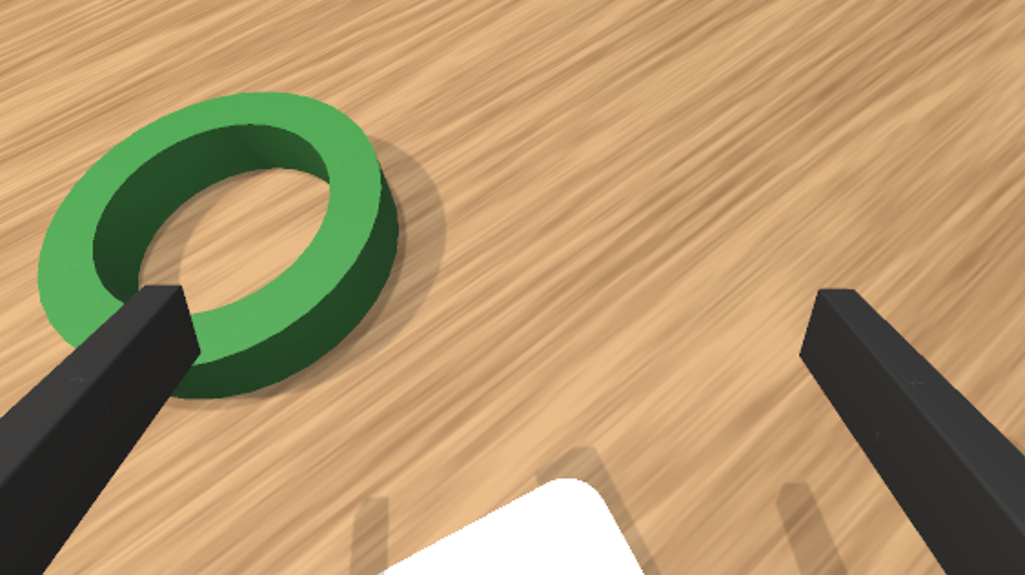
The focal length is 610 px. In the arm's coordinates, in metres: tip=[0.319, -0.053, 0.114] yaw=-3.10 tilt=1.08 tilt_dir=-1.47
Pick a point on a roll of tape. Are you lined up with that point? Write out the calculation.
Roll of tape: at (190, 162)
Going straight down, the gripper lands at: (530, 452)
Offset right in the image ≈ -0.122 m
Offset up in the image ≈ 0.102 m
Image right, in the arm's axes = (cos(yaw), sin(yaw)) = (cos(-3.10), sin(-3.10)) = (-0.999, -0.042)
Image up, in the arm's axes = (-sin(yaw), cos(yaw)) = (0.042, -0.999)
Move = offset right * image right + offset up * image up = -0.122 * (-0.999, -0.042) + 0.102 * (0.042, -0.999) = (0.126, -0.097) m
Goal = tip + move = (0.319, -0.053) + (0.126, -0.097) = (0.445, -0.150) m
Length of the move = sqrt(0.126^2 + (-0.097)^2) = 0.159 m
Lined up (within 0.02 m)? 0.159 >= 0.02, so no
